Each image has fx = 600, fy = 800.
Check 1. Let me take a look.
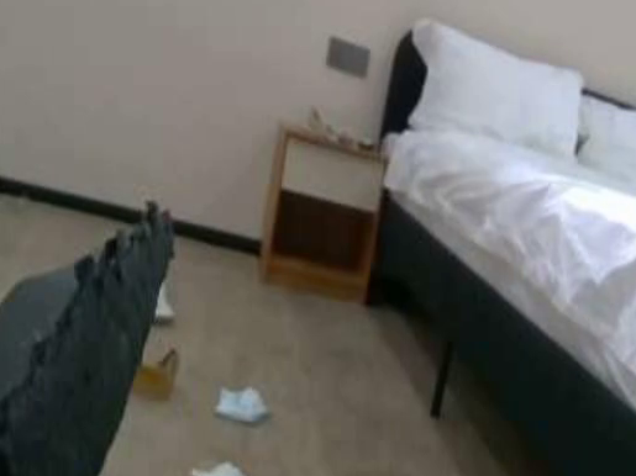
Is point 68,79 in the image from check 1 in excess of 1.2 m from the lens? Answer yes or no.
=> yes
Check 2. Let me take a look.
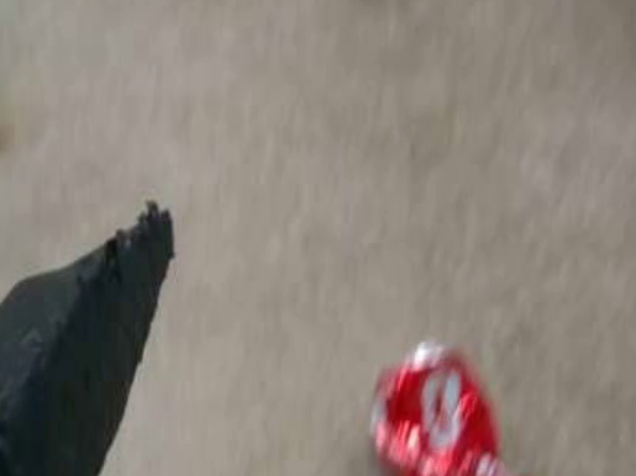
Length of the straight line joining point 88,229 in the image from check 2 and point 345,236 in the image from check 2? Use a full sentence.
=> The distance from point 88,229 in the image from check 2 to point 345,236 in the image from check 2 is 0.18 m.
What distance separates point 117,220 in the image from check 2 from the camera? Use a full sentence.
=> The camera sees point 117,220 in the image from check 2 at a depth of 0.45 m.
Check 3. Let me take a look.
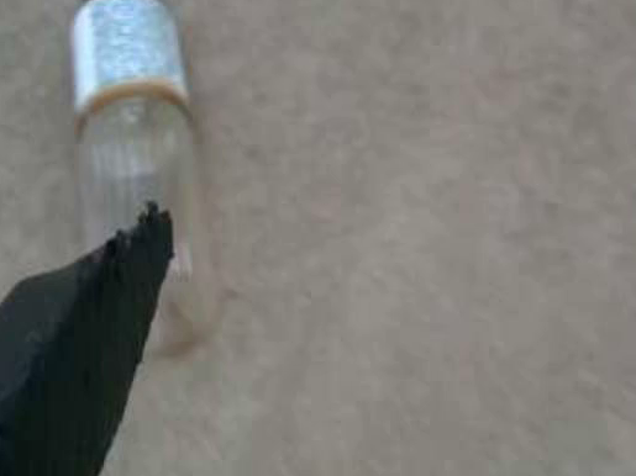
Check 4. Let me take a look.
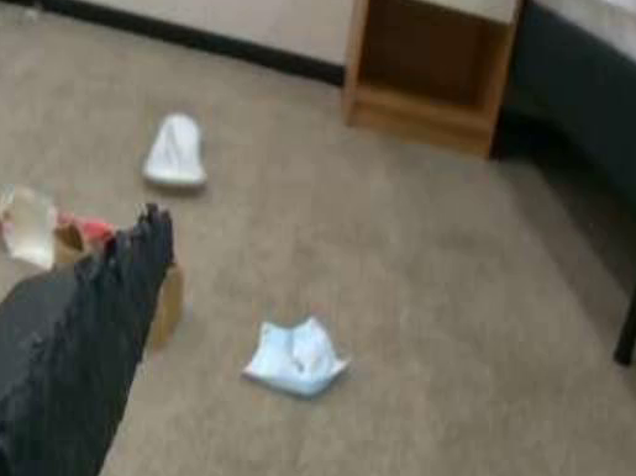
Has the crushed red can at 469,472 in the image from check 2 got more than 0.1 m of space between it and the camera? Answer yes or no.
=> yes
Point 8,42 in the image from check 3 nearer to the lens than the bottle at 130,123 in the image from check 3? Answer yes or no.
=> no
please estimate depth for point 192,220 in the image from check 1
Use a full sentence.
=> The camera sees point 192,220 in the image from check 1 at a depth of 2.50 m.
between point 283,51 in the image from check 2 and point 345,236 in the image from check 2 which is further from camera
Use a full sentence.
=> Of the two, point 283,51 in the image from check 2 and point 345,236 in the image from check 2, the farther is point 283,51 in the image from check 2.
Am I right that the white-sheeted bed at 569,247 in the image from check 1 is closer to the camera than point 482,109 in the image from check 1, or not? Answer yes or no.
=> yes
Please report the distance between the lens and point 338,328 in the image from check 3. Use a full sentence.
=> The estimated depth of point 338,328 in the image from check 3 from the camera is 0.28 m.
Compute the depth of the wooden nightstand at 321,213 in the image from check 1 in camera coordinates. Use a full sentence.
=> The estimated depth of the wooden nightstand at 321,213 in the image from check 1 from the camera is 2.28 m.
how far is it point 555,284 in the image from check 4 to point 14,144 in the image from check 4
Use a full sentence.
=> Taking depth into account, point 555,284 in the image from check 4 and point 14,144 in the image from check 4 are 1.00 m apart.
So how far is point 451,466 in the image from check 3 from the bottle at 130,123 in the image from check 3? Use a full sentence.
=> The distance from point 451,466 in the image from check 3 to the bottle at 130,123 in the image from check 3 is 0.19 m.
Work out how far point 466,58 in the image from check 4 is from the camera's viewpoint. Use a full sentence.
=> The scene depth at point 466,58 in the image from check 4 is 1.61 m.
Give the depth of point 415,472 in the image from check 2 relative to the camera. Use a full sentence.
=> Seen from the camera, point 415,472 in the image from check 2 lies at a depth of 0.33 m.
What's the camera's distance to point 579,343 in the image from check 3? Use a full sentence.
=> Point 579,343 in the image from check 3 is at a depth of 0.26 m.
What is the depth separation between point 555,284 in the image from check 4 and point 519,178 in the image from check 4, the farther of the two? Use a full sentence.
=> Point 519,178 in the image from check 4 is more remote from the camera than point 555,284 in the image from check 4 by 0.43 m.
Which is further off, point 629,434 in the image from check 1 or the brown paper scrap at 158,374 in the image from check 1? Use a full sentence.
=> Comparing point 629,434 in the image from check 1 with the brown paper scrap at 158,374 in the image from check 1, the object at greater depth is the brown paper scrap at 158,374 in the image from check 1.
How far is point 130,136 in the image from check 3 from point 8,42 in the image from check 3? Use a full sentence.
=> The straight-line distance between point 130,136 in the image from check 3 and point 8,42 in the image from check 3 is 0.14 m.
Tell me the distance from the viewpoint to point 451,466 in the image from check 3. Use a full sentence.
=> Measured from the camera, point 451,466 in the image from check 3 is 0.25 m away.
